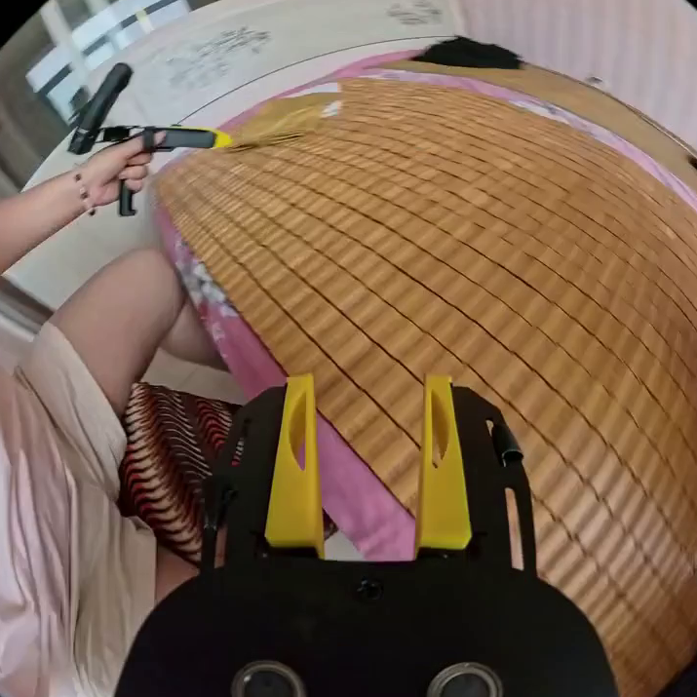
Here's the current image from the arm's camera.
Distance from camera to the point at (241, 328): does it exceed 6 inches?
Yes.
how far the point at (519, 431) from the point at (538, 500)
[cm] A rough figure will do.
roughly 6 centimetres
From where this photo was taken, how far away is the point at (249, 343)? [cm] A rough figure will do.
30 centimetres, roughly.
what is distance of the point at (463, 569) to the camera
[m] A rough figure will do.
About 0.04 metres.
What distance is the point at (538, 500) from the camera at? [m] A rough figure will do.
About 0.16 metres.
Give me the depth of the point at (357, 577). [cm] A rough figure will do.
Roughly 4 centimetres from the viewpoint.
